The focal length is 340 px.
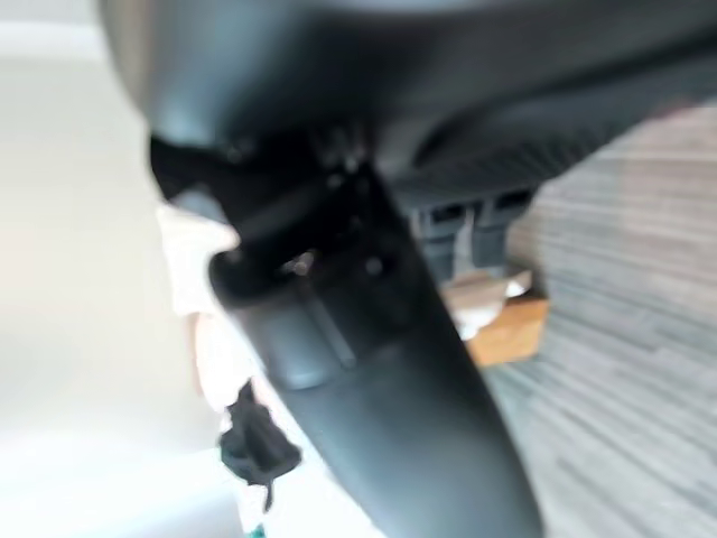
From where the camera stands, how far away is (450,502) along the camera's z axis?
0.238 ft

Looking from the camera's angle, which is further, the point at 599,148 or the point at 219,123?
the point at 599,148

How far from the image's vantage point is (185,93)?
5.1cm

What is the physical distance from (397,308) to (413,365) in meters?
0.01

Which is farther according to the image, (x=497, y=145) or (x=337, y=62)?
(x=497, y=145)

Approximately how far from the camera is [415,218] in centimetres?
11.9

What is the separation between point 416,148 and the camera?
0.233 feet

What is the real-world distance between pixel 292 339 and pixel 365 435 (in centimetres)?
2.7

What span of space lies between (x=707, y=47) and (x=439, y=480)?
0.302ft

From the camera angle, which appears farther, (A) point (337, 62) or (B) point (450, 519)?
(B) point (450, 519)

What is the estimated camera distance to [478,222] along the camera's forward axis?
0.12m

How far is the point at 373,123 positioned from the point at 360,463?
7.0 centimetres

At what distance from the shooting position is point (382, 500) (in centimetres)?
7.4

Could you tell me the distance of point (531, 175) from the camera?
8.5 centimetres

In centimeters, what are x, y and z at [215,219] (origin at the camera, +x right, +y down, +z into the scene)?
(-2.7, -1.2, 6.5)

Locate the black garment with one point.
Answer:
[255, 447]

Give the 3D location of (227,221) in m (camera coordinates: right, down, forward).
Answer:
(-0.024, -0.011, 0.062)

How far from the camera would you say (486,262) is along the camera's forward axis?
14.3cm
